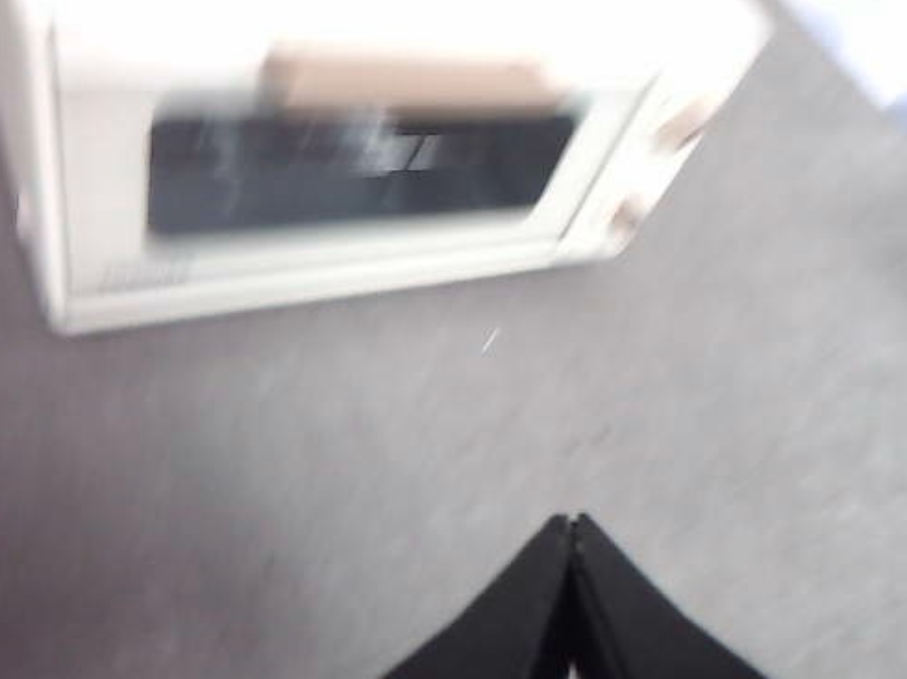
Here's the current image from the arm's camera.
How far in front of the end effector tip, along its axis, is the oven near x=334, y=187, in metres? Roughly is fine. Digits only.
0.33
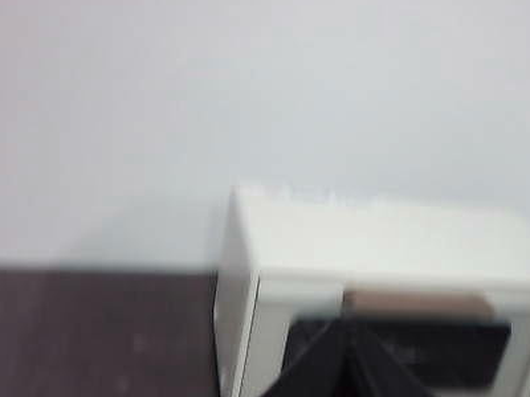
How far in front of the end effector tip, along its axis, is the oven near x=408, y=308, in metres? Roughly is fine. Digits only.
0.36
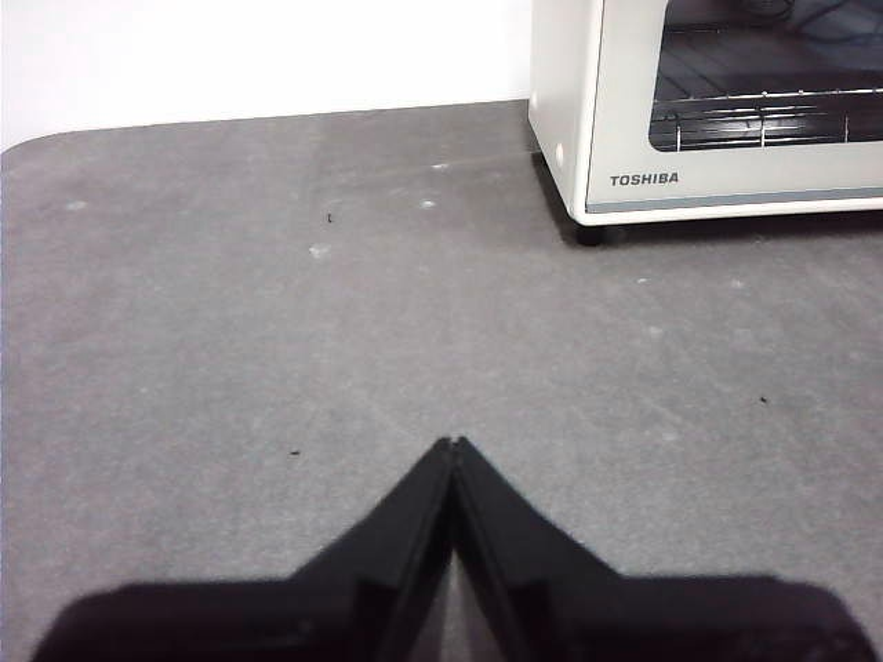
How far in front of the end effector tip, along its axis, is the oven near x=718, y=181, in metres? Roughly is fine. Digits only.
0.28
